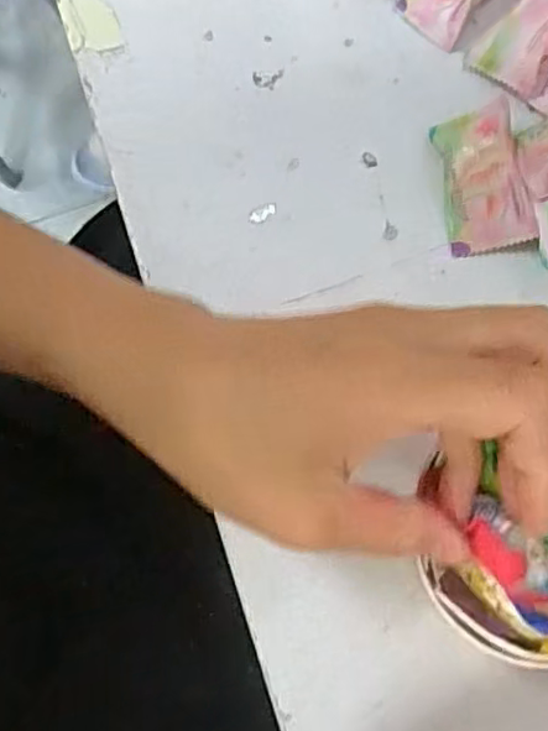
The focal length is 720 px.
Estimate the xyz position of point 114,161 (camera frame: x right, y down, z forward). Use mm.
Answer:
(-68, -92, 333)

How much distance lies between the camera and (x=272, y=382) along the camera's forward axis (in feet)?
0.654

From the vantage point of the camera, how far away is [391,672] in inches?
10.46

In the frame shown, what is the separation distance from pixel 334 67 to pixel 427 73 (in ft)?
0.145

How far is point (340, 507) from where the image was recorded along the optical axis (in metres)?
0.205

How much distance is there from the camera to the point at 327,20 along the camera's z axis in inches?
13.19

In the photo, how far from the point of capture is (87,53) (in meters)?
0.351

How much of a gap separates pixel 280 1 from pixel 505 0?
11.0cm

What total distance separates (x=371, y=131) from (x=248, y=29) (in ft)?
0.271

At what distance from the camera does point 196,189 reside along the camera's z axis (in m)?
0.325

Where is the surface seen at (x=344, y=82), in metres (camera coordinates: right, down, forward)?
(0.034, -0.134, 0.328)

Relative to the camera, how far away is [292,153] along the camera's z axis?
0.323m

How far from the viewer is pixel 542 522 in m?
0.187

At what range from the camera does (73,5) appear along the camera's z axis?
1.177ft

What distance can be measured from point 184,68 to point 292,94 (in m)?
0.054

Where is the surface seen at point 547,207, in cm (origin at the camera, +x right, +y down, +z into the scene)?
(11.6, -6.7, 28.6)

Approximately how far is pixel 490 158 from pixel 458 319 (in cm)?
12.5
